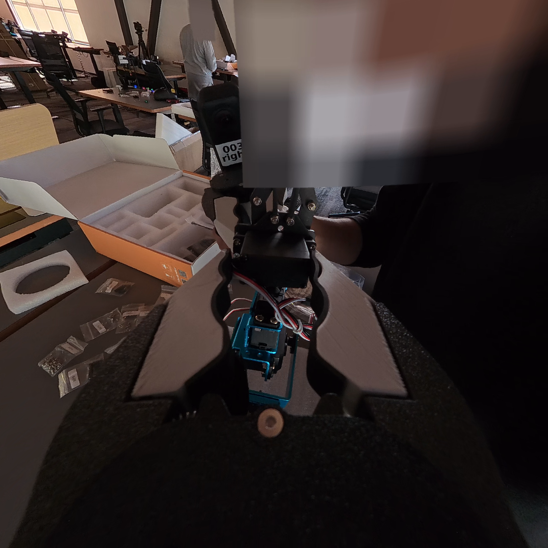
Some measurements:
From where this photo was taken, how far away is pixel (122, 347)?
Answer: approximately 0.074 m
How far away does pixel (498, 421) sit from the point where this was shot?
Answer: approximately 0.170 m
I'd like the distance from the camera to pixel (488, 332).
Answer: approximately 0.172 m
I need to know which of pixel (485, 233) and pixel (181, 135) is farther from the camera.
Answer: pixel (181, 135)
